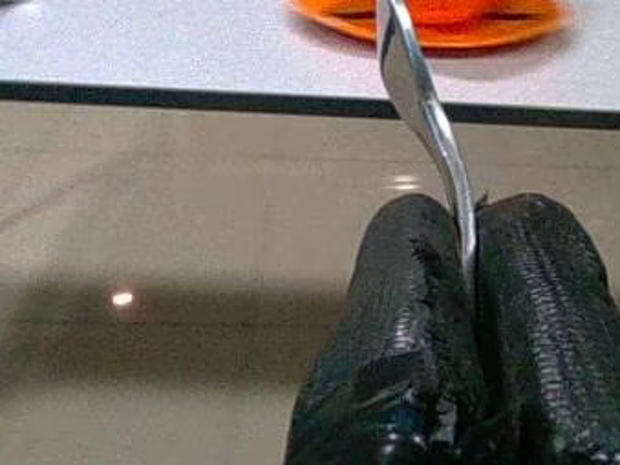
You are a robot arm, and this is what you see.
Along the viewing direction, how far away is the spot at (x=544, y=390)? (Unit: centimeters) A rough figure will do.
6
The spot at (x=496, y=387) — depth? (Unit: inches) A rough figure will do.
3
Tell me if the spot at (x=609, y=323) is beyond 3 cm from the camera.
yes
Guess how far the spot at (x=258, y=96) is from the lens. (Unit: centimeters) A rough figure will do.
47
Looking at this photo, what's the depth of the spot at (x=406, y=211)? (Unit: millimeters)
86
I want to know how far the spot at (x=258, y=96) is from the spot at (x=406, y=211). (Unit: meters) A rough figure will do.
0.39
